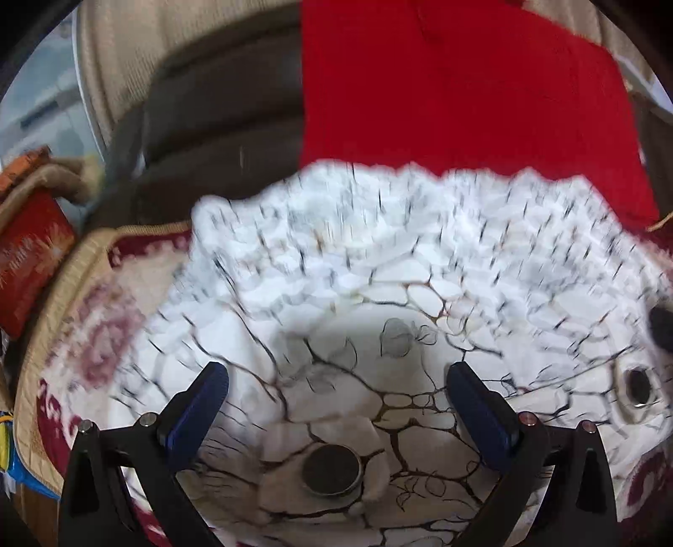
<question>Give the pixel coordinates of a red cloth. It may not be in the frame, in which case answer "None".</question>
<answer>[463, 84]</answer>
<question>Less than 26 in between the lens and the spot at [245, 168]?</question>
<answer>yes</answer>
